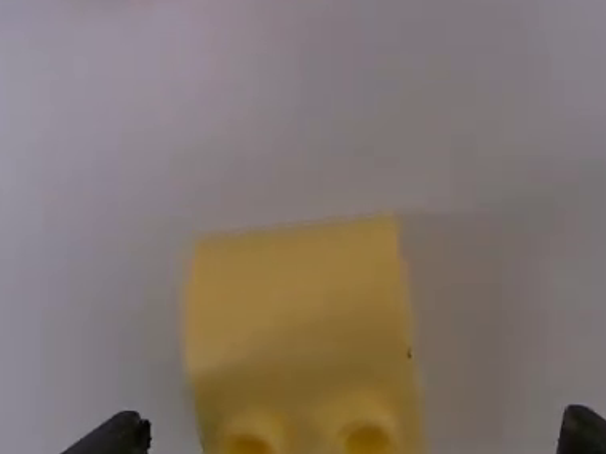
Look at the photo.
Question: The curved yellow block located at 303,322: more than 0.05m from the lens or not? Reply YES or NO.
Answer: YES

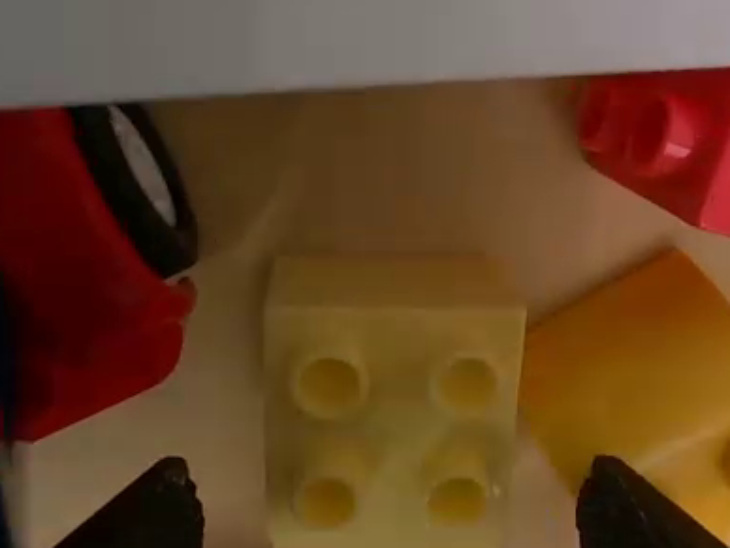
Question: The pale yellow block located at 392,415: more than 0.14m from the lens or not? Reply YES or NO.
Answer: NO

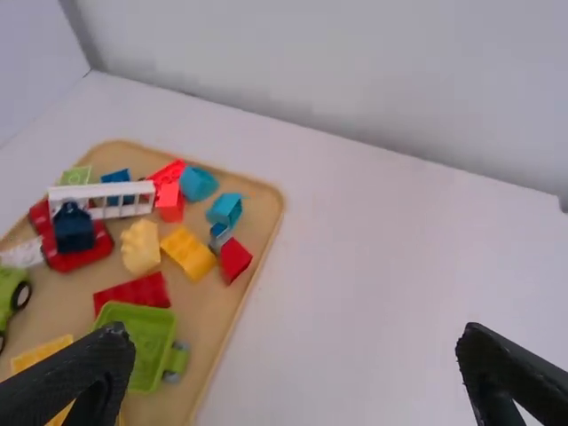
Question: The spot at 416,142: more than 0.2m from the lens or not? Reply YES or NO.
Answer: YES

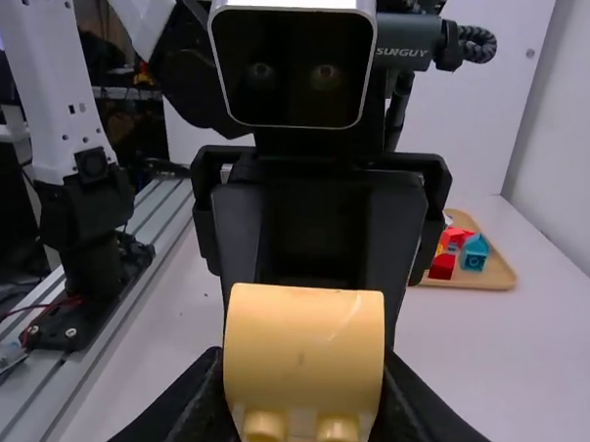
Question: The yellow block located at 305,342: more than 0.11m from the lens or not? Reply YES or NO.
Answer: NO

